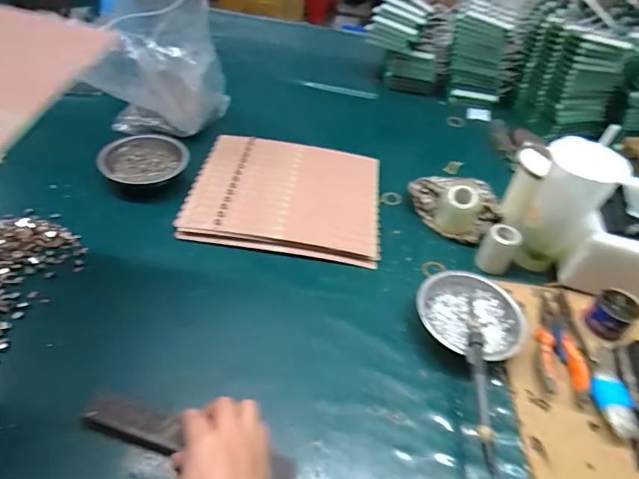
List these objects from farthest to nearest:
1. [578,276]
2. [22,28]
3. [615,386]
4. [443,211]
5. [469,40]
[469,40]
[443,211]
[578,276]
[615,386]
[22,28]

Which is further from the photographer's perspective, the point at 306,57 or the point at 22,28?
the point at 306,57

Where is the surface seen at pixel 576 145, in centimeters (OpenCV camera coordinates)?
(31.7, -11.5, 53.7)

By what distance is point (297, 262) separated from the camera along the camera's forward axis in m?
0.60

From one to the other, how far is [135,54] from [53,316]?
1.176 ft

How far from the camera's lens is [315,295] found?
1.851 feet

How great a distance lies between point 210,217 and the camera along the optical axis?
0.62m

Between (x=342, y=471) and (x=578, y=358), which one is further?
(x=578, y=358)

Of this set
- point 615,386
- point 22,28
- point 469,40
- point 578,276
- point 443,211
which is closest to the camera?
point 22,28

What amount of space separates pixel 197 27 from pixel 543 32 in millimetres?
705

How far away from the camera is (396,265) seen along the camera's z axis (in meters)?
0.63

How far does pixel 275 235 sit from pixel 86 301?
9.77 inches

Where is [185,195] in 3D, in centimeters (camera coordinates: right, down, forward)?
(-20.1, -6.7, 65.6)

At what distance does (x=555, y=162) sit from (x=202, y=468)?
52.9cm

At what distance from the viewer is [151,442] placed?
40.7 centimetres

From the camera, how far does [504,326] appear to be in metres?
0.55

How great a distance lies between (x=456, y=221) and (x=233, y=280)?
355mm

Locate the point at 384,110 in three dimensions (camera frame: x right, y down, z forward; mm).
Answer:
(147, -294, 996)

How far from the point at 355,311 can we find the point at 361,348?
0.05m

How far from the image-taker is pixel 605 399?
0.48 meters

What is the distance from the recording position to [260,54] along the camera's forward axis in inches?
41.17

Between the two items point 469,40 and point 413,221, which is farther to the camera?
point 469,40

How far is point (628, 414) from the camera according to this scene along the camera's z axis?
1.516 ft
